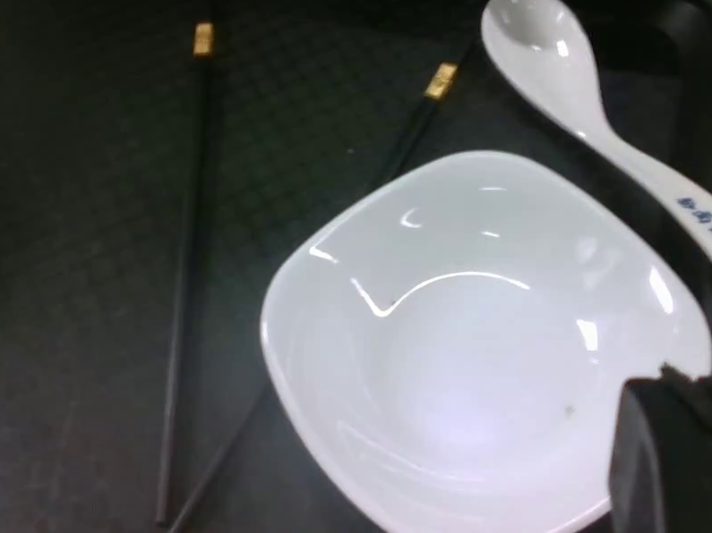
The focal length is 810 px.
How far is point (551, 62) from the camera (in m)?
0.33
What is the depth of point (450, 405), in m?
0.27
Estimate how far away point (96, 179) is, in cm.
32.9
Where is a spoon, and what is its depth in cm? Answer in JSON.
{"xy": [622, 148], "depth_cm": 30.0}
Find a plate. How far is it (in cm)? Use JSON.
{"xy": [471, 319], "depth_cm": 28.0}
